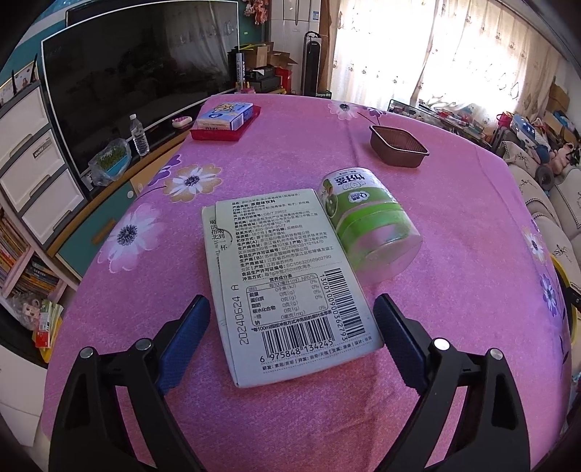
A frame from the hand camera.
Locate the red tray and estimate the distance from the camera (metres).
222,134, 0.256 m
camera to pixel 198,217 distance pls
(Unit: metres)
0.178 m
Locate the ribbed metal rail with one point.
Ribbed metal rail not visible
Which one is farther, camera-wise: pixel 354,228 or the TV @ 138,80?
The TV @ 138,80
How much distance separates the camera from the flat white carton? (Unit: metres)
0.113 m
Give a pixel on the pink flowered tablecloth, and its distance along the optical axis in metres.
454,218, 0.193 m
